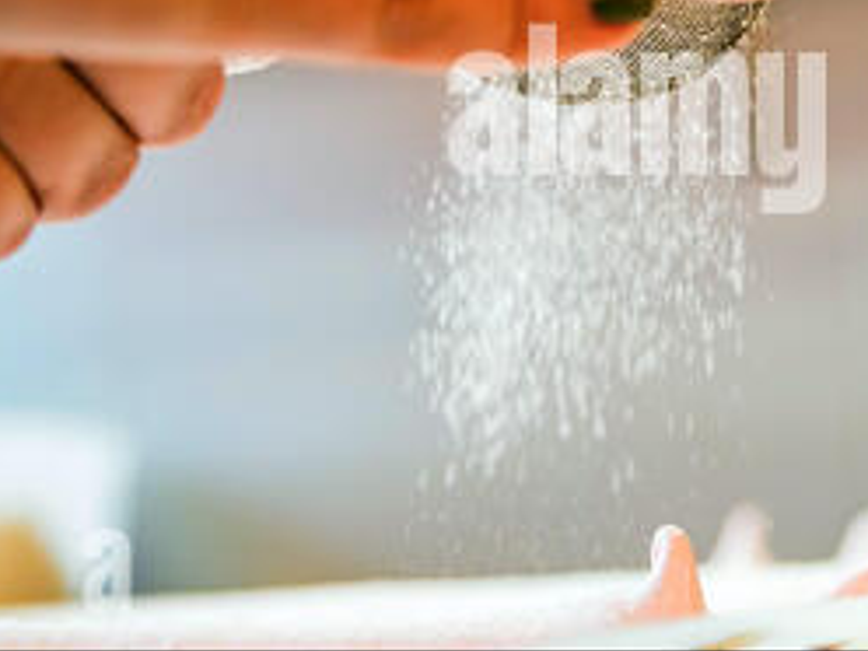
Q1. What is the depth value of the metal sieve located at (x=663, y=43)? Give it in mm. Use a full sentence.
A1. The distance from the camera to the metal sieve located at (x=663, y=43) is 355 millimeters.

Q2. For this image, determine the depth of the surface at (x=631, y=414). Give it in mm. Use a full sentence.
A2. From the lens, the surface at (x=631, y=414) is about 517 millimeters away.

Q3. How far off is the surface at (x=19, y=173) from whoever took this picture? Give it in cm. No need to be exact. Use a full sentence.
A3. The estimated depth of the surface at (x=19, y=173) from the camera is 37 centimeters.

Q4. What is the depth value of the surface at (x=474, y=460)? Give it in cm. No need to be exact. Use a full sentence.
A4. Looking through the camera, the surface at (x=474, y=460) is about 43 centimeters away.

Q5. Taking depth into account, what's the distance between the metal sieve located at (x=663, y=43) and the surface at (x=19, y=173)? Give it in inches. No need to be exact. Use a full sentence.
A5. The Euclidean distance from the metal sieve located at (x=663, y=43) to the surface at (x=19, y=173) measures 5 inches.

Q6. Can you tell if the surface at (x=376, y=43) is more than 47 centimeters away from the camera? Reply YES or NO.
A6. NO.

